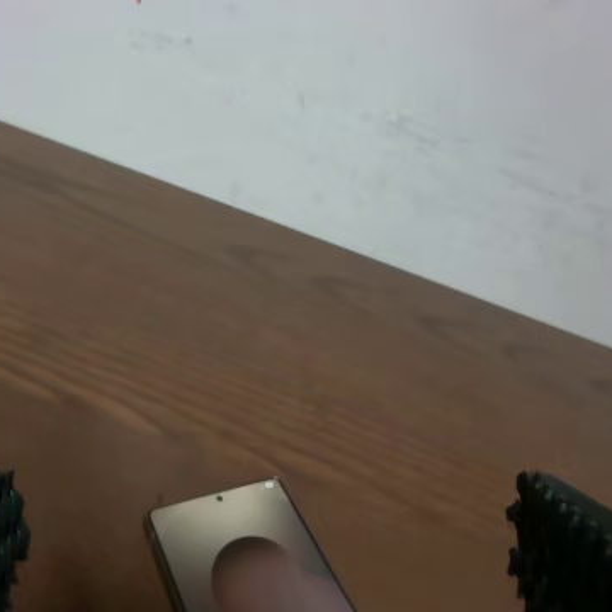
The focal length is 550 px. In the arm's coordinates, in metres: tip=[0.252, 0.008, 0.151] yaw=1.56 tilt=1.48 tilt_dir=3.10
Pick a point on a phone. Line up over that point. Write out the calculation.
Phone: at (240, 560)
Where the gripper would land: below the picture
Error right in the picture: about 0.036 m
Error up in the picture: about 0.092 m
Picture right, in the arm's axes = (cos(yaw), sin(yaw)) = (cos(1.56), sin(1.56)) = (0.011, 1.000)
Picture up, in the arm's axes = (-sin(yaw), cos(yaw)) = (-1.000, 0.011)
Move = error right * picture right + error up * picture up = 0.036 * (0.011, 1.000) + 0.092 * (-1.000, 0.011) = (-0.092, 0.037) m
Goal = tip + move = (0.252, 0.008) + (-0.092, 0.037) = (0.160, 0.045) m
Length of the move = sqrt((-0.092)^2 + 0.037^2) = 0.099 m
Already lined up (within 0.02 m)? 0.099 >= 0.02, so no
